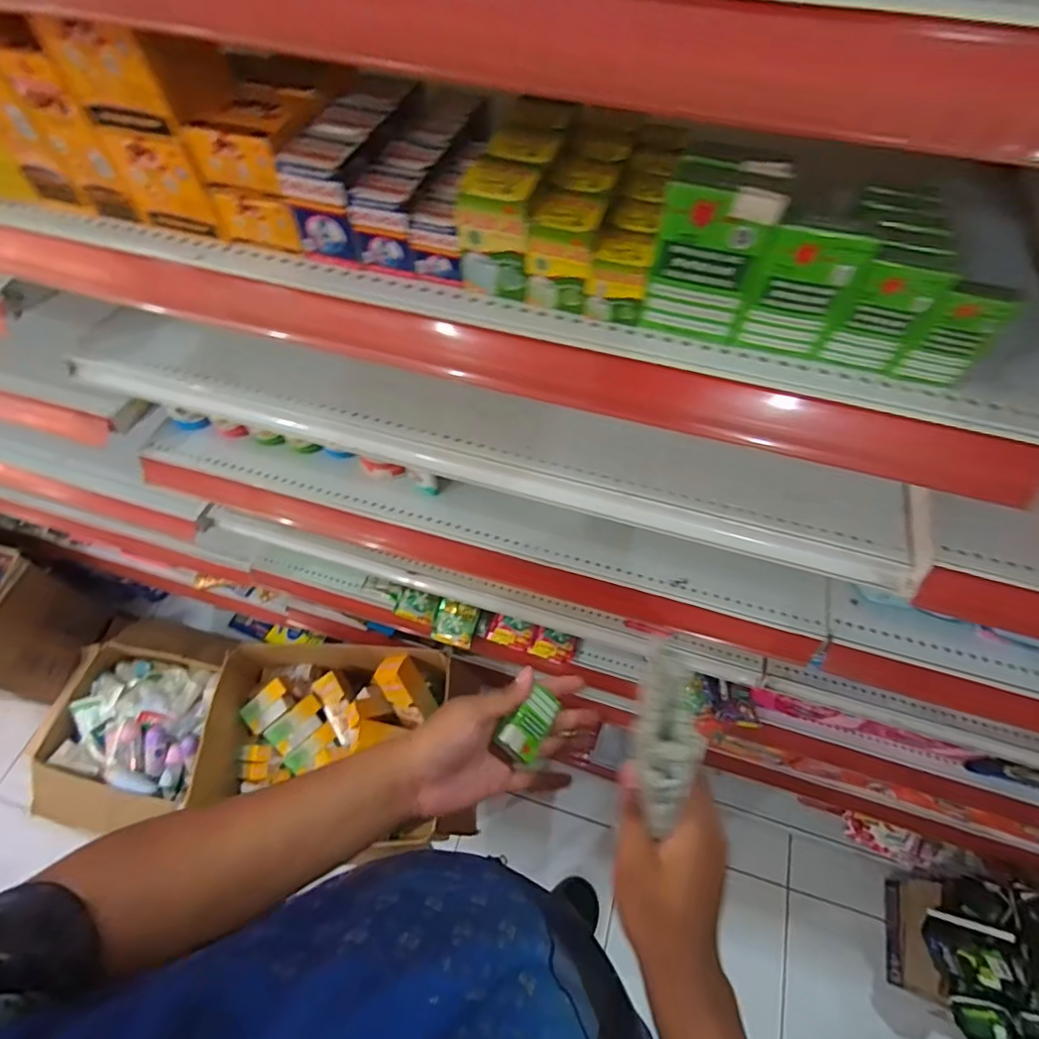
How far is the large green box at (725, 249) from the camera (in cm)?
33.5
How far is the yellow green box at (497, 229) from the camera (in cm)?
36.5
